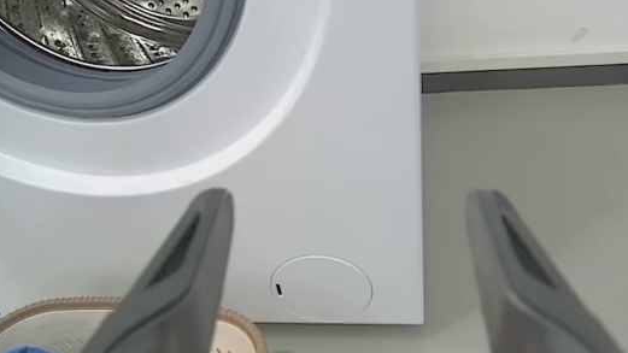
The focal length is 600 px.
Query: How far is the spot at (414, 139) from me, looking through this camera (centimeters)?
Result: Seen from the camera, the spot at (414, 139) lies at a depth of 52.8 cm.
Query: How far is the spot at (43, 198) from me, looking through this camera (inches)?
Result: The z-distance from the camera to the spot at (43, 198) is 24.9 in.
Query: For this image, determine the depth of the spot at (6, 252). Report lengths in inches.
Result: From the lens, the spot at (6, 252) is about 27.3 in away.
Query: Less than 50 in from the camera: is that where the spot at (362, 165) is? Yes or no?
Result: yes
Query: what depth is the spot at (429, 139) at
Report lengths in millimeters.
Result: The spot at (429, 139) sits 1040 mm from the camera.
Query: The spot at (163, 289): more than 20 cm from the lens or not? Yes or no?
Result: no
